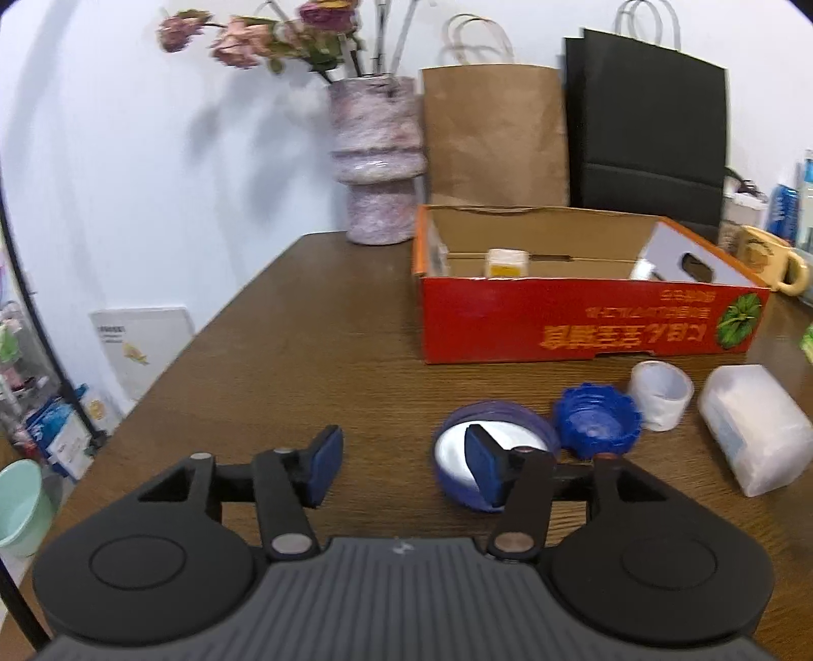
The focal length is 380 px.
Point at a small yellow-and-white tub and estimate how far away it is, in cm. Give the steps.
Pixel: (505, 262)
Endpoints: (485, 263), (529, 263)
Size in pixels = 529 - 485 = 44 px
Real size ~ 4.6 cm
Depth = focal length * real size / size in pixels = 380 * 4.6 / 44 = 39.7 cm
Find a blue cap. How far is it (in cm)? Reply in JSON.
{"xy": [597, 424], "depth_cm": 20.1}
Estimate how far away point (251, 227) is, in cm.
67.7
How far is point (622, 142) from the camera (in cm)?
41.2
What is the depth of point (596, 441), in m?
0.179
